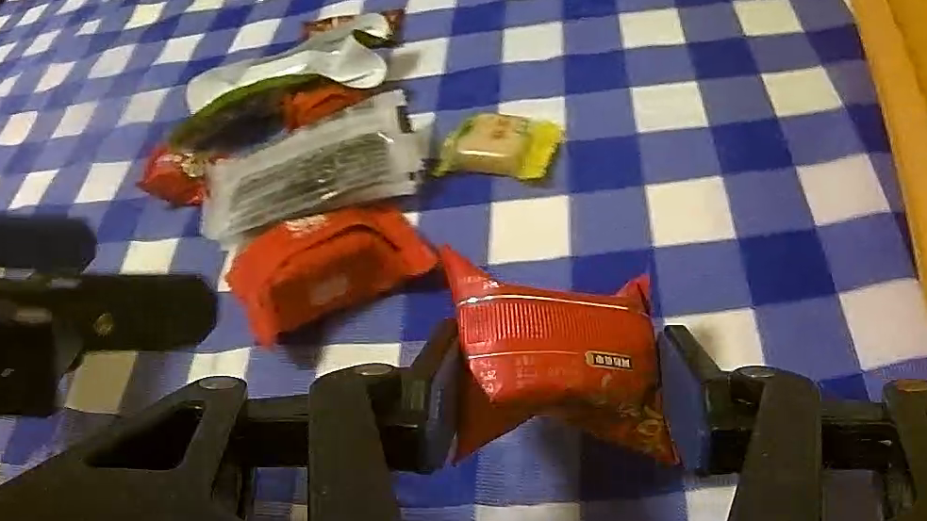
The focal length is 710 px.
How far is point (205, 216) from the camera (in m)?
0.247
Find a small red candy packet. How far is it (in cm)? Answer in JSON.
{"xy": [306, 269], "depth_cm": 21.3}
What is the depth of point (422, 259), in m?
0.228
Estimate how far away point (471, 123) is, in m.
0.270
